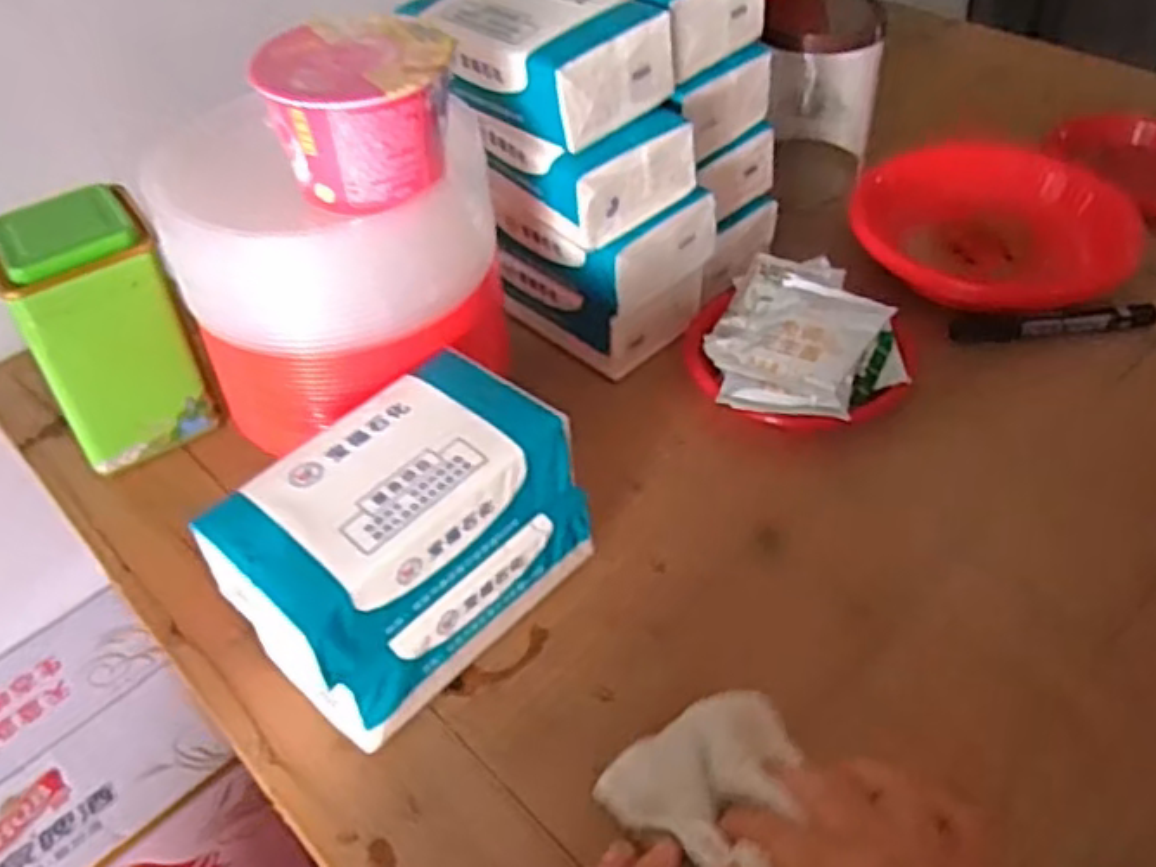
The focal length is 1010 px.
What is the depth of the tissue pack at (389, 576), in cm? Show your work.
Opposite edges: (279, 671), (563, 413)
Real span ≈ 19.1 cm
Apparent span = √((563 - 279)² + (671 - 413)²) = 384 px
Depth = focal length × real span / apparent span = 1010 × 19.1 / 384 = 50.2 cm
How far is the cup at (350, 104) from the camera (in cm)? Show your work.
Opposite edges: (247, 78), (450, 78)
Real span ≈ 10.1 cm
Apparent span = 450 - 247 = 203 px
Depth = focal length × real span / apparent span = 1010 × 10.1 / 203 = 50.3 cm
